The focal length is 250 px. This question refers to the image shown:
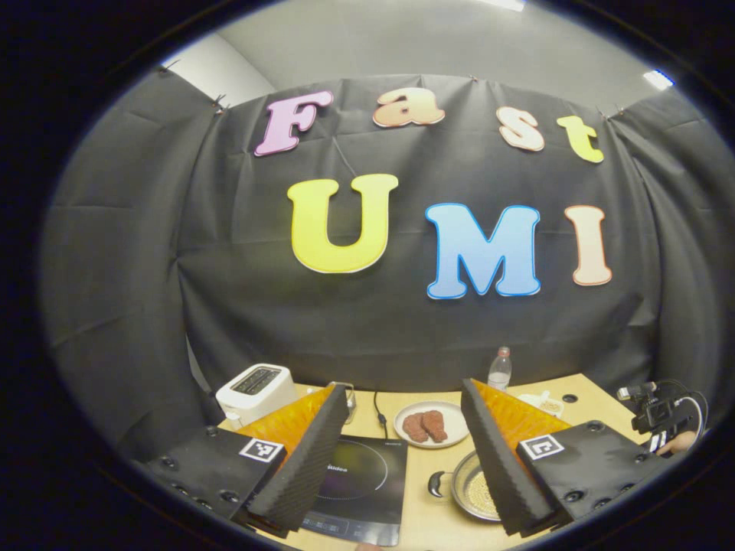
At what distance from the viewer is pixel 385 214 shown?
0.691m

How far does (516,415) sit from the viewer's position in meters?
0.082

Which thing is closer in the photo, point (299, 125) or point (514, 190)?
point (514, 190)

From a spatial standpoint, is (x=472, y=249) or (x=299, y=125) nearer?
(x=472, y=249)

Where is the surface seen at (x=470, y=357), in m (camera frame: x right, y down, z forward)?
(0.313, 0.290, 0.671)

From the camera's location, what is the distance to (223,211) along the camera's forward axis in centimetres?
79.4

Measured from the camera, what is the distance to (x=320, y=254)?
2.381 ft

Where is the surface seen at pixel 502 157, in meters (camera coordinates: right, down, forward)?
(0.430, -0.452, 0.628)

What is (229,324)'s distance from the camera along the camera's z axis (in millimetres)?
799

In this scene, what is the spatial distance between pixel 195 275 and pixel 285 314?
455 millimetres

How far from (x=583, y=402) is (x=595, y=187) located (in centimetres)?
85.9

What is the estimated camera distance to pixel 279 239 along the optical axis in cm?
74.4

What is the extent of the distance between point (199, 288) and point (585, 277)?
140.7 cm

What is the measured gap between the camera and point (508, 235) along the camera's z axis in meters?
0.622

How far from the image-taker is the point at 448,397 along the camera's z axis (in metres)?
0.662

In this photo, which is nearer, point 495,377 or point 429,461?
point 429,461

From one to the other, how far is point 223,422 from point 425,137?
1222 mm
